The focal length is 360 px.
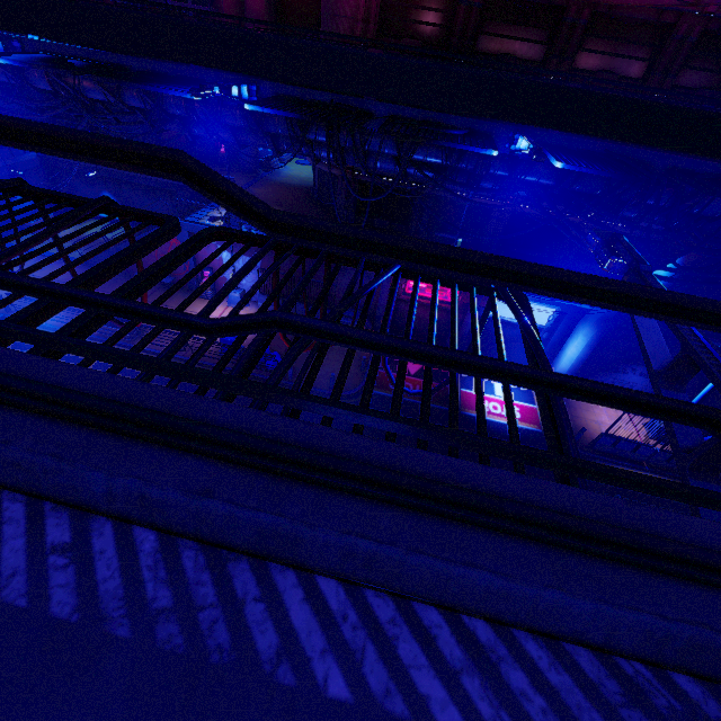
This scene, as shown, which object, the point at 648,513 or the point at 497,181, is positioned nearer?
the point at 648,513

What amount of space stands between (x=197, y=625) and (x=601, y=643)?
1.15 metres

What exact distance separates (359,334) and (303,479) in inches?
23.8

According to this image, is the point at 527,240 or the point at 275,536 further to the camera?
the point at 527,240

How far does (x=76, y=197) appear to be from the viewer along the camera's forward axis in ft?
11.1

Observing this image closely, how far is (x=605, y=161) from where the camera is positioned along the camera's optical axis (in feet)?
31.2

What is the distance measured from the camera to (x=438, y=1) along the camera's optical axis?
17.9m

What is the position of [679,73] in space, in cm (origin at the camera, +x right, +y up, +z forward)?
(1582, 1420, 1786)

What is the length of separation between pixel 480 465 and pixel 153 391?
1.24 m

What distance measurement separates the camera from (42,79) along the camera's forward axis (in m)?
12.5

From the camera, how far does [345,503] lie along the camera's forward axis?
113cm

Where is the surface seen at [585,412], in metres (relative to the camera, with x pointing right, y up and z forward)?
(12.66, -2.95, 20.31)

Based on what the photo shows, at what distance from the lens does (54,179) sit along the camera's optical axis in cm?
2831

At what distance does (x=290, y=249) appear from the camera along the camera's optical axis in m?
3.24

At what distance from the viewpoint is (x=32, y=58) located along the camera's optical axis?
33.2ft

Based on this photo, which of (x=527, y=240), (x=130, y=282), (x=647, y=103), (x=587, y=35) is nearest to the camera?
(x=647, y=103)

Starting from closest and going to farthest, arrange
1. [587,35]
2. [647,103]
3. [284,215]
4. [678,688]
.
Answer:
[647,103] < [284,215] < [678,688] < [587,35]

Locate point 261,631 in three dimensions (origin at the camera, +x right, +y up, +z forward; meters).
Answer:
(-0.27, -0.74, 0.99)

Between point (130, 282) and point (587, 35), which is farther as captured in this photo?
point (587, 35)

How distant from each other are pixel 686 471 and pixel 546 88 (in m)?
2.40

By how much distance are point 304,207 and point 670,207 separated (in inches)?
843

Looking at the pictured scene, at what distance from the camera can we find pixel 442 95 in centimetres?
49

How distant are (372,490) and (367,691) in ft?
1.59
